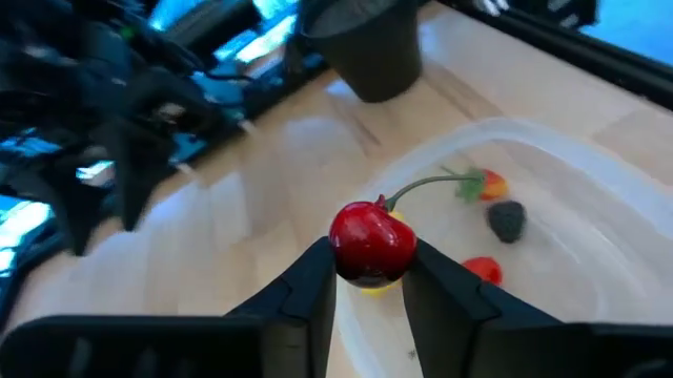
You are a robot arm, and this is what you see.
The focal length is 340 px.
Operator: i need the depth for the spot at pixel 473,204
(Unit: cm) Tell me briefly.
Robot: Somewhere near 25.5 cm.
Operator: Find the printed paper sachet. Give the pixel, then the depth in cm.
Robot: I don't see the printed paper sachet anywhere in the frame.
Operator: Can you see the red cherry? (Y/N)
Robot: Y
